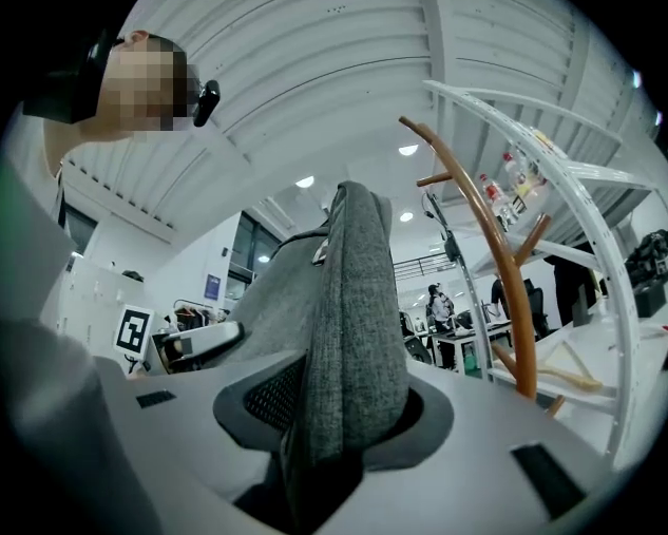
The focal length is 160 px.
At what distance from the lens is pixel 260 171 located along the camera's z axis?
1.32m

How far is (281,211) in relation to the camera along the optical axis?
431.5 centimetres

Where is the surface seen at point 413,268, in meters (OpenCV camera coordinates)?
(2.981, 0.035, 5.652)

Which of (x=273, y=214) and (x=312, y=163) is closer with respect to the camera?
(x=312, y=163)

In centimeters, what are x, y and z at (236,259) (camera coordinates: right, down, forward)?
(-234.8, -20.9, 353.7)

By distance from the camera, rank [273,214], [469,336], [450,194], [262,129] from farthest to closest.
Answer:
[273,214]
[469,336]
[262,129]
[450,194]

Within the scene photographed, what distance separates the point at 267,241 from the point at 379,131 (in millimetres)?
4380

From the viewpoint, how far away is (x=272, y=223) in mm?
4532

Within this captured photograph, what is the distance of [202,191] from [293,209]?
3.15 metres

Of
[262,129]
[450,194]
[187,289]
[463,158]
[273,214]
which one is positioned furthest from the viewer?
[273,214]

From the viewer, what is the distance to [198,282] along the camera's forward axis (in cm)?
219.9

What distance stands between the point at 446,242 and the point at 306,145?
4.625 ft

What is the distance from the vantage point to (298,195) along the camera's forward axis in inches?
160.02

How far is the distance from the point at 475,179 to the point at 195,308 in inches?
128.23

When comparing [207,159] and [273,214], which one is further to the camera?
[273,214]

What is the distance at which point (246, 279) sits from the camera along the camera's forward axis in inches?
140.85

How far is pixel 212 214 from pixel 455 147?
7.073 ft

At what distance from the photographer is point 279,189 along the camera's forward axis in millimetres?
1421

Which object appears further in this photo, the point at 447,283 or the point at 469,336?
the point at 447,283

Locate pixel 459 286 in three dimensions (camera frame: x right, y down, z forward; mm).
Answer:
(4537, 675, 4875)

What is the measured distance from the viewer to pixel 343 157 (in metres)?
1.21

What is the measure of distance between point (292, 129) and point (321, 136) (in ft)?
0.85

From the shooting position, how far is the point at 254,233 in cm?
418.6
